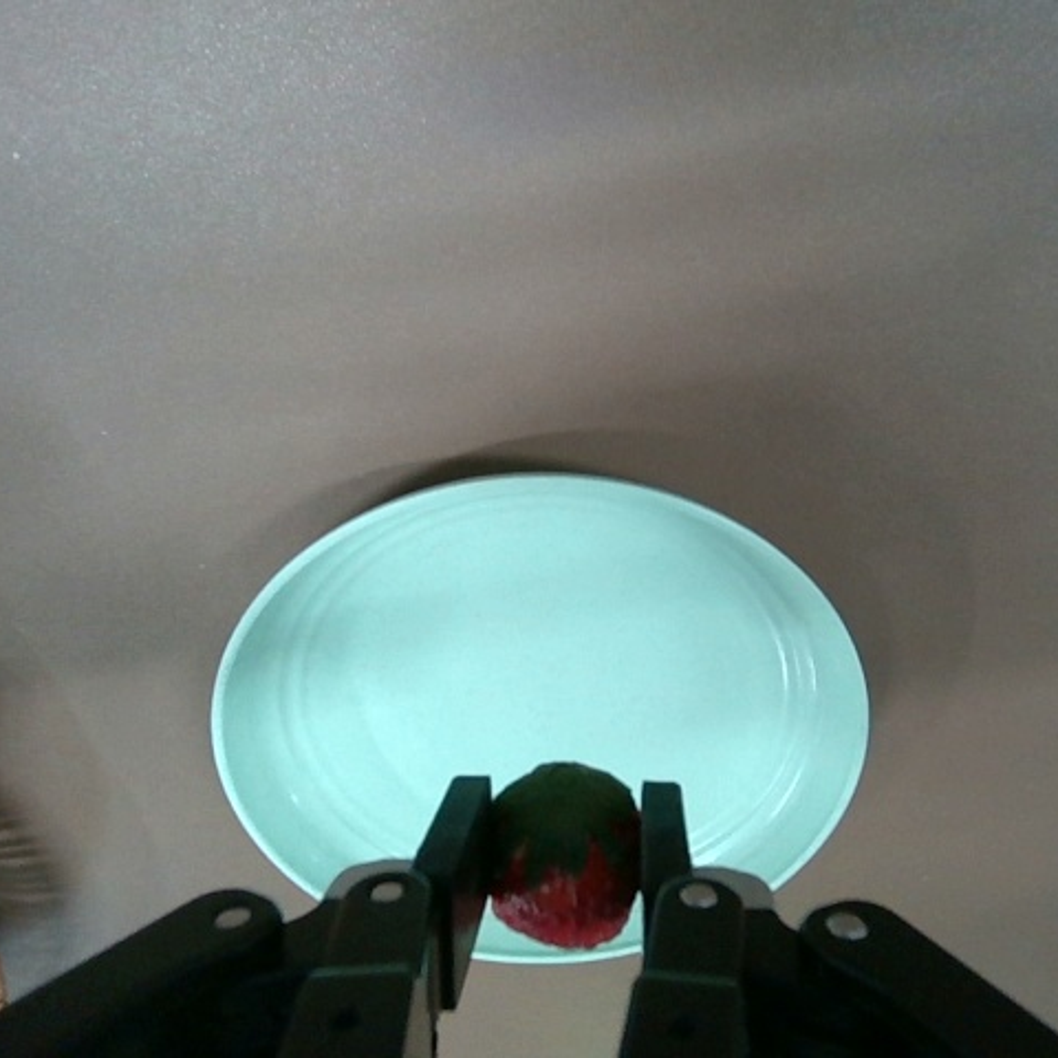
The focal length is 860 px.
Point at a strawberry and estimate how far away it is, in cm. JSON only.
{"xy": [560, 869], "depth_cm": 14.9}
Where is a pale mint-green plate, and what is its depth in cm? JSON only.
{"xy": [270, 662], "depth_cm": 25.1}
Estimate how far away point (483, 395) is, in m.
0.23
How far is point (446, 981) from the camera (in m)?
0.13
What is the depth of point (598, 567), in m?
0.25
